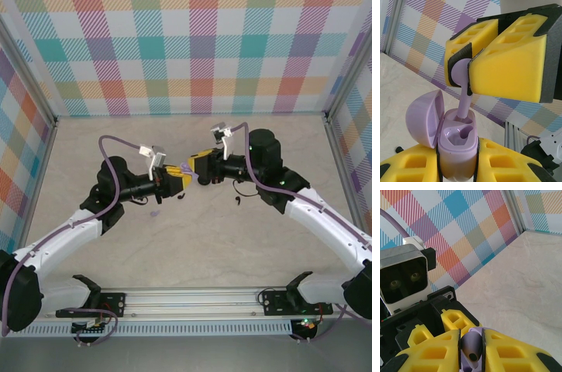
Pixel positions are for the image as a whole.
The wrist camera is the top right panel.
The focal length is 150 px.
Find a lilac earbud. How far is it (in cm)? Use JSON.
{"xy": [462, 81], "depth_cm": 7.5}
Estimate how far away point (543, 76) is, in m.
0.073
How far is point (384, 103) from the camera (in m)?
0.483
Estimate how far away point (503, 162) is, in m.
0.067
